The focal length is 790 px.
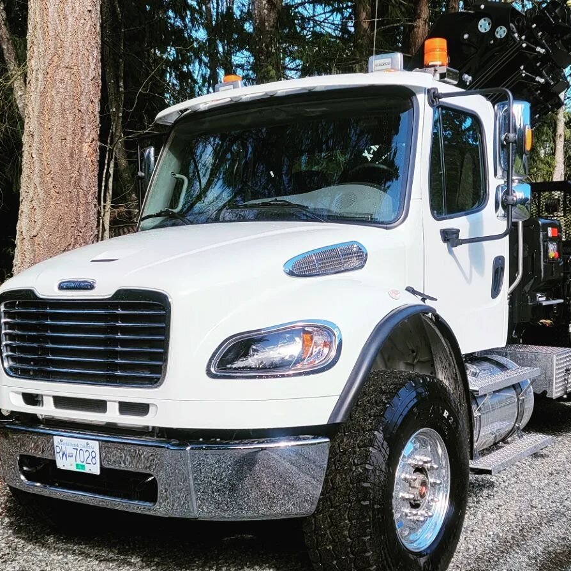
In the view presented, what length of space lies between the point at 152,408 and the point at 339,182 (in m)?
1.69

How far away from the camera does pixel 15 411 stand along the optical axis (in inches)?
153

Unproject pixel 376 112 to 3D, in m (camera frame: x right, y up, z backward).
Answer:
(0.51, 0.95, -4.39)

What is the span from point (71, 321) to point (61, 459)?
24.5 inches

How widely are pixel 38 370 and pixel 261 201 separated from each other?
4.92 ft

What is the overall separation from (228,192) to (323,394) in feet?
5.75

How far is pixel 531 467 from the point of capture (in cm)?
576

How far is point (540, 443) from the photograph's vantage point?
491 centimetres

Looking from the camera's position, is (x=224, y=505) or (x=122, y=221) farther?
(x=122, y=221)

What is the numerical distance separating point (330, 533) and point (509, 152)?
2614 millimetres

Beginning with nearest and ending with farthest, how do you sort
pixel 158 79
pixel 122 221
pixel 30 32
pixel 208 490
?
pixel 208 490
pixel 30 32
pixel 122 221
pixel 158 79

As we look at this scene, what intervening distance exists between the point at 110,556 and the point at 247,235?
5.99 feet

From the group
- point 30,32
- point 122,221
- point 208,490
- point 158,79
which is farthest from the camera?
point 158,79

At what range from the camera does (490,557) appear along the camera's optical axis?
4.02 meters

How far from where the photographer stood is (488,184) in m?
4.90

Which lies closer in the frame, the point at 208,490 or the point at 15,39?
the point at 208,490

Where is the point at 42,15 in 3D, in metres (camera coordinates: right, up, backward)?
(-1.83, 2.04, -6.29)

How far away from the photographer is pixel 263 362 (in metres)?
3.28

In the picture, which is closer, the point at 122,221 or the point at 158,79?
the point at 122,221

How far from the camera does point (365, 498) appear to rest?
3.22 meters

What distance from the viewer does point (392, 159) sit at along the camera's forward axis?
4.27m

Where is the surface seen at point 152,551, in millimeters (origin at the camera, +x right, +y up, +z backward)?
(-703, -1415, -4199)

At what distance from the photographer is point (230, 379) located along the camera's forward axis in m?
3.24
